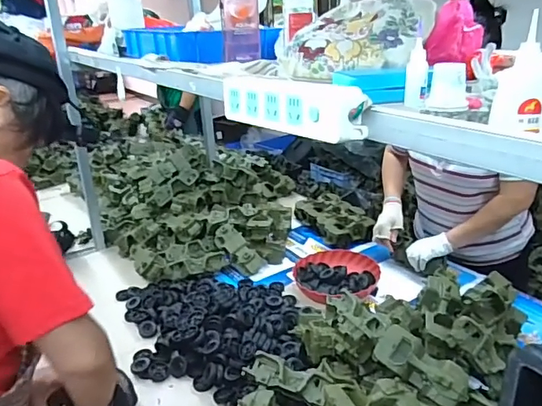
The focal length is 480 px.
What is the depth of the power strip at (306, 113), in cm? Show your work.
Endpoints: (223, 89), (371, 105)
Real size: about 16.2 cm
Size in pixels = sqrt((371 - 223)^2 + (105 - 89)^2) = 149 px
Distance from the camera = focal length * real size / size in pixels = 480 * 16.2 / 149 = 52.2 cm
